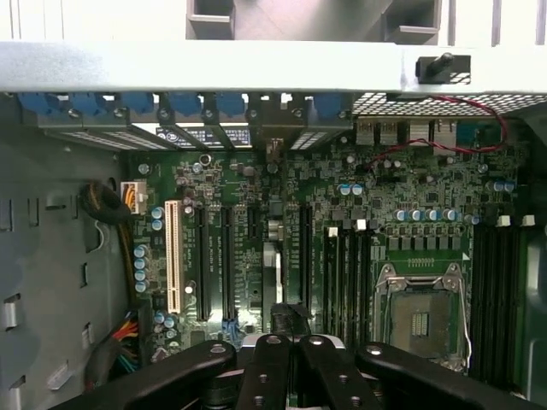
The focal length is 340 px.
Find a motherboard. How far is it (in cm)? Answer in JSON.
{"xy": [244, 231], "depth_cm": 26.7}
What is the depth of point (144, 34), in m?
0.271
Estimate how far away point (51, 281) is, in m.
0.175
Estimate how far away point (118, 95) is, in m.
0.150
